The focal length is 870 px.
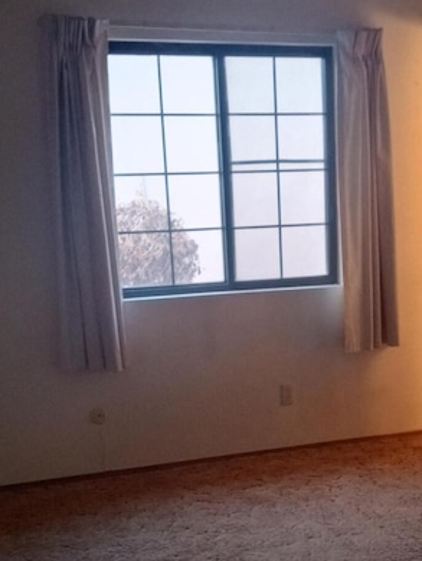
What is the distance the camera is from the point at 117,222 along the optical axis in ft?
15.3

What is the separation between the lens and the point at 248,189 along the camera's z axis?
4.80 metres

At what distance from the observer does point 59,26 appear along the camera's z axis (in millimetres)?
4357

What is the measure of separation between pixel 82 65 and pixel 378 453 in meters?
2.52

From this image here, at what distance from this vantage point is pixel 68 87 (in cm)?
437

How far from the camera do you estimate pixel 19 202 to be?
4.44 metres

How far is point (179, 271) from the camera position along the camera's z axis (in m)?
4.75

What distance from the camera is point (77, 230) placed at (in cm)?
439

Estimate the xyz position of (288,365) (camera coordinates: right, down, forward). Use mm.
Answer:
(434, 475, 4838)

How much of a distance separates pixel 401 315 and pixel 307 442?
912 millimetres

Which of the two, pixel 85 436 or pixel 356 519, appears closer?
pixel 356 519

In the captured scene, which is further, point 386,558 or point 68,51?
point 68,51

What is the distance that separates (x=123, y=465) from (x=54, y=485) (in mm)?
370

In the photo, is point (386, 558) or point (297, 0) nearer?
point (386, 558)

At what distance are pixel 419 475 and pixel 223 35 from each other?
97.2 inches

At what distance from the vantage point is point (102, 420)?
4.60m

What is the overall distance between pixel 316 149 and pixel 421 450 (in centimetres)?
178

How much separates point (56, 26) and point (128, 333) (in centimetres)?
150

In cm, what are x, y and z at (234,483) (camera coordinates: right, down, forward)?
(12, 104, 439)

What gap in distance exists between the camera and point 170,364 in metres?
4.67

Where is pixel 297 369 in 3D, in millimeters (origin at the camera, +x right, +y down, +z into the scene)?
(484, 501, 4853)
